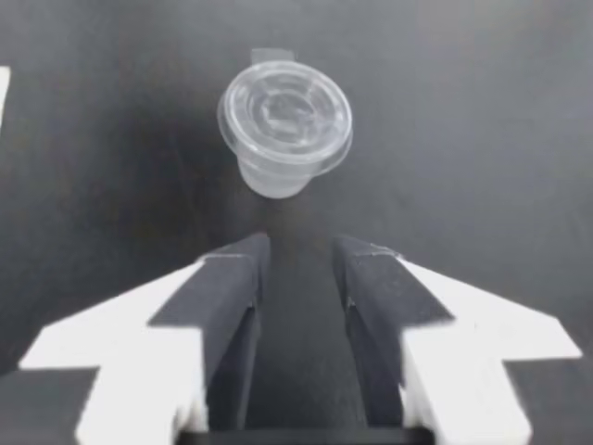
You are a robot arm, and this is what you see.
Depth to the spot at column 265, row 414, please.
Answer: around 182 millimeters
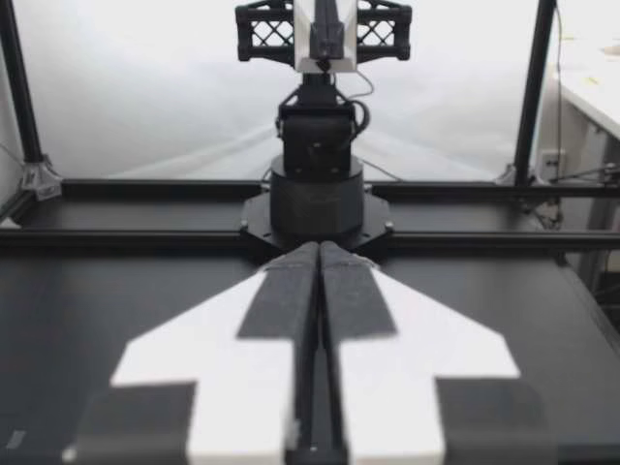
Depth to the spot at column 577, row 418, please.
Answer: around 533 millimeters
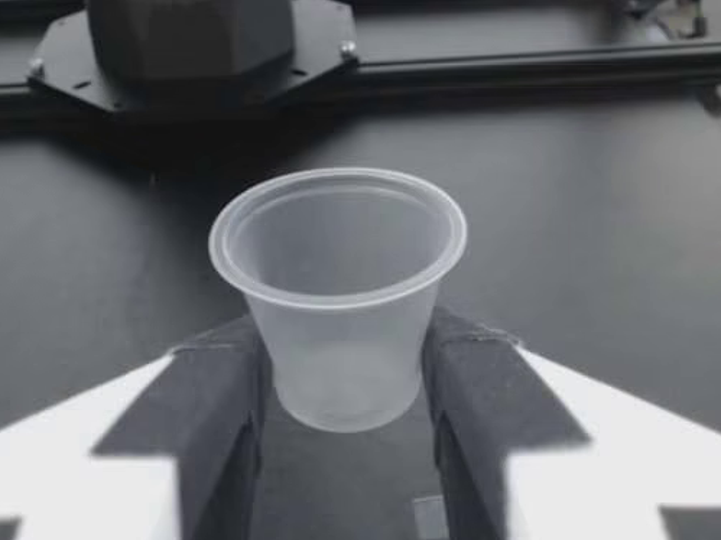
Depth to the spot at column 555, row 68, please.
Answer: around 563 millimeters
